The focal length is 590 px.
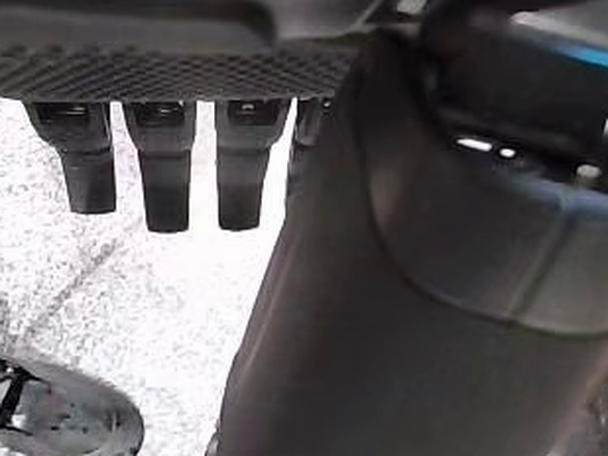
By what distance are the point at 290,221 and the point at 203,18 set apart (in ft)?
0.07

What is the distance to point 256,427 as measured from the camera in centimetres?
6.5

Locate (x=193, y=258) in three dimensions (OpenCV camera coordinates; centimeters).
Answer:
(-10.1, 2.8, 52.2)

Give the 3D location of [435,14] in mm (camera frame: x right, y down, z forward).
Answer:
(11, -18, 56)

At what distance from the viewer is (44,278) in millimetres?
456

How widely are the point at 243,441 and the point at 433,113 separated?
4.2cm

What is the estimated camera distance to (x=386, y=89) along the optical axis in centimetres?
5.5

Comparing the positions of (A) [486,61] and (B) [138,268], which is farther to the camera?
(B) [138,268]

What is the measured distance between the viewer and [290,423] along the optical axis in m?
0.06

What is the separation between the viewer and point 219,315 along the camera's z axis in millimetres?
518

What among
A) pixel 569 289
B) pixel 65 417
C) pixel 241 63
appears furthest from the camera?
pixel 65 417

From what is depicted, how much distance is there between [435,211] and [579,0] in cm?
2.1

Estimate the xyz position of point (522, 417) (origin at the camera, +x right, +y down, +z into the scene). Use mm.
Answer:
(20, 18, 59)

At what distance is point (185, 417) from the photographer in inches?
18.86

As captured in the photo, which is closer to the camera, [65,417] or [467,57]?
[467,57]

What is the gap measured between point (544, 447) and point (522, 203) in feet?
0.09

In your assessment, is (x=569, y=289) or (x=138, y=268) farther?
(x=138, y=268)

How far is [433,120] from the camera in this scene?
0.05 m

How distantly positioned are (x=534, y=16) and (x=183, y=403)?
18.68 inches

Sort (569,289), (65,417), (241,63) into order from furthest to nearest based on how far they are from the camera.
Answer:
(65,417) → (241,63) → (569,289)

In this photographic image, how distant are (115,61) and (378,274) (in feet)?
0.17

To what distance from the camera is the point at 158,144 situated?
0.499 feet

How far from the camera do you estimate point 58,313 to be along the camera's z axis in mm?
455
